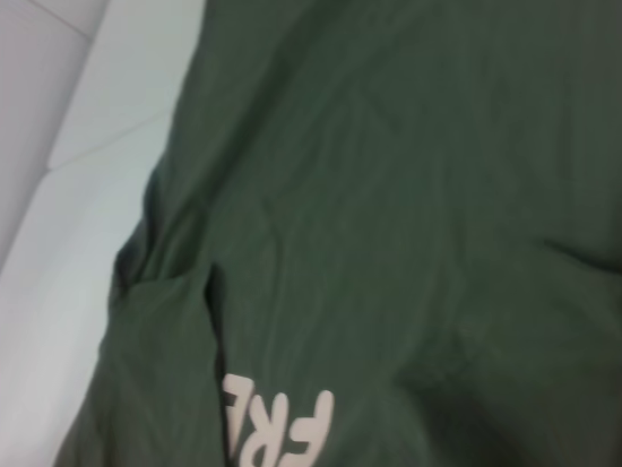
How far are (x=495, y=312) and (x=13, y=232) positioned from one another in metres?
0.807

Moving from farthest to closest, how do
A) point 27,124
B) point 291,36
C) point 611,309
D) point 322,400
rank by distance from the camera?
point 27,124, point 291,36, point 322,400, point 611,309

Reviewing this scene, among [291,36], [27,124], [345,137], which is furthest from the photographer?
[27,124]

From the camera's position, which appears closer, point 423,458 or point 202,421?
point 423,458

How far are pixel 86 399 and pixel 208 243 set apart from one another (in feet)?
0.490

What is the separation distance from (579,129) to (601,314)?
96mm

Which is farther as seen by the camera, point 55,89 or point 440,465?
point 55,89

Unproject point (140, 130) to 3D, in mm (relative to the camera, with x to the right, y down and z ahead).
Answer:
(-185, -112, 756)

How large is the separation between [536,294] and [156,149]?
1.590 ft

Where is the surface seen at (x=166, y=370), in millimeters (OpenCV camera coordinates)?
(-103, 98, 496)

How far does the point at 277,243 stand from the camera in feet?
1.558

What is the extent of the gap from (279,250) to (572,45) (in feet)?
0.732

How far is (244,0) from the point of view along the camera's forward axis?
2.248ft

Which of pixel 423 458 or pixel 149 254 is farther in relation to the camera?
pixel 149 254

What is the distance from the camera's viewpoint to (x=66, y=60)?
3.443 ft

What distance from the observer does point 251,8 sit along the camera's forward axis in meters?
0.665

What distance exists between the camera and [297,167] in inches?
19.41

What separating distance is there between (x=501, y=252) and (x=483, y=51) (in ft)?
0.448

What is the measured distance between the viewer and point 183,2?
2.729 ft

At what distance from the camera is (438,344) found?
33.7 cm

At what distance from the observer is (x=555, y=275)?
0.996 ft

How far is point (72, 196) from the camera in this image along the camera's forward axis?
0.825 m

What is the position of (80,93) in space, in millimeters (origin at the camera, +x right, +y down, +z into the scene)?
(-324, -198, 987)
